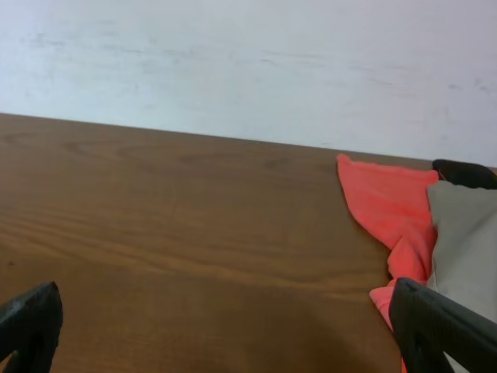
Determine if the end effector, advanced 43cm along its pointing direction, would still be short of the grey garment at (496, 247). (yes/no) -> No.
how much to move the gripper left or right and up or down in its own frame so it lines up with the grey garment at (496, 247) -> 24.1cm right, 10.1cm down.
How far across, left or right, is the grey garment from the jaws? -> 24.1cm right.
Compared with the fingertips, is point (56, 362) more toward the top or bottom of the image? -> Bottom.
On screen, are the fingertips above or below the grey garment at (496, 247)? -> Below.
